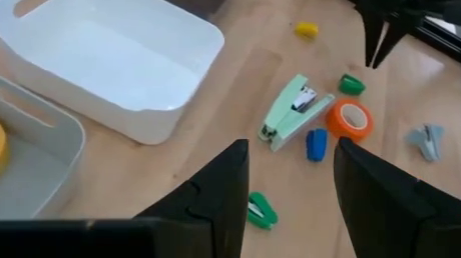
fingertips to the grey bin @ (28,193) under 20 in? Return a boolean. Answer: True
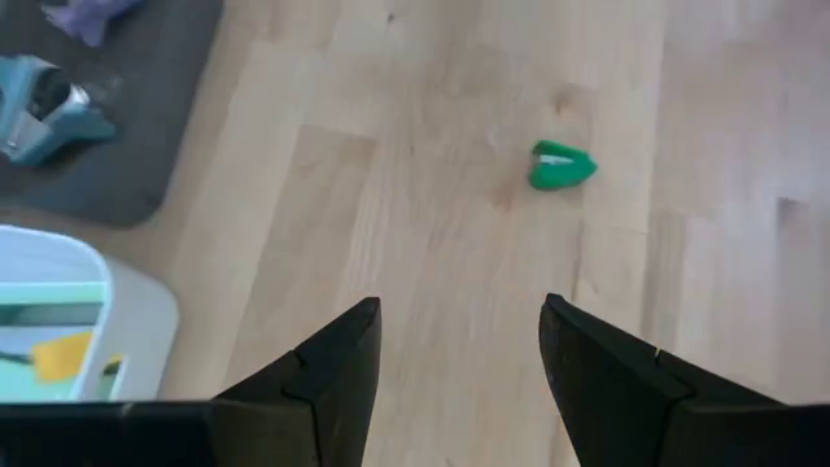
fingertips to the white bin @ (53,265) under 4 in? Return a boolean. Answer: False
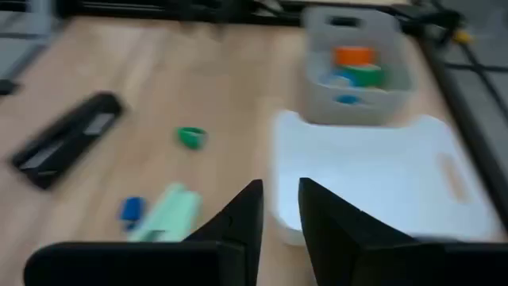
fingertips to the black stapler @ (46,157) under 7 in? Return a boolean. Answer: False
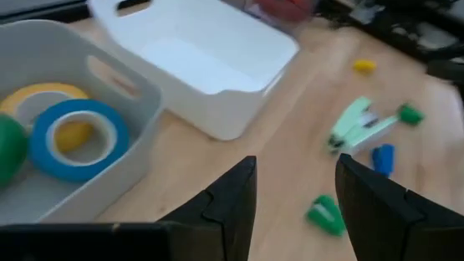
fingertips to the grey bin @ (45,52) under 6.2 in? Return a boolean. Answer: False
